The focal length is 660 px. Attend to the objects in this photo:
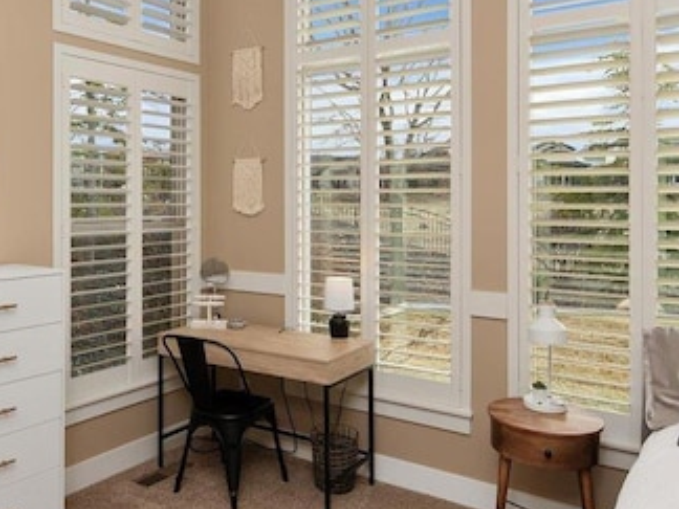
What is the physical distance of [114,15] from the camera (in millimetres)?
3269

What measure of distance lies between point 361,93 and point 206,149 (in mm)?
1068

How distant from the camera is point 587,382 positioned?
3.03 metres

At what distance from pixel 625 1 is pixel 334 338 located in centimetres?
199

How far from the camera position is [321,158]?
3.59 meters

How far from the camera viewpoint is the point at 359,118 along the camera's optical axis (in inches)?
137

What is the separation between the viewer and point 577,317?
9.94 ft

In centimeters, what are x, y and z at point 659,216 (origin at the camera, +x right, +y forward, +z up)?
(126, 286, 16)

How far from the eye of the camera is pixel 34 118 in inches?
114

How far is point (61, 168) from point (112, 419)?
135 centimetres

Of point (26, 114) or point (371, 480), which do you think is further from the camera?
point (371, 480)

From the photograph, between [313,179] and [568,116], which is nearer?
[568,116]

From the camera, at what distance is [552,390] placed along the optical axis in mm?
3102

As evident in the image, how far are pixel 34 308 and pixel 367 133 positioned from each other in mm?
1856

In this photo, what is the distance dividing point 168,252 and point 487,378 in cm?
182

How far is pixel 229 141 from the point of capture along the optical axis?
12.7 feet

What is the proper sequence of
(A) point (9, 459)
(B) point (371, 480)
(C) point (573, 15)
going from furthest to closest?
(B) point (371, 480) → (C) point (573, 15) → (A) point (9, 459)

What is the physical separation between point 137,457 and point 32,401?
115cm

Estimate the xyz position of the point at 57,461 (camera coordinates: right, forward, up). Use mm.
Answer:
(-1177, 2659, -861)

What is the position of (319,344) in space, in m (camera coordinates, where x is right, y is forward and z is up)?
(-0.11, 3.30, -0.44)

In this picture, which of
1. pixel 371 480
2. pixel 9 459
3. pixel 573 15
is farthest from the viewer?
pixel 371 480

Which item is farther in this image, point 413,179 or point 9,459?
point 413,179

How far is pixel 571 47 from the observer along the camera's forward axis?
2.97 meters
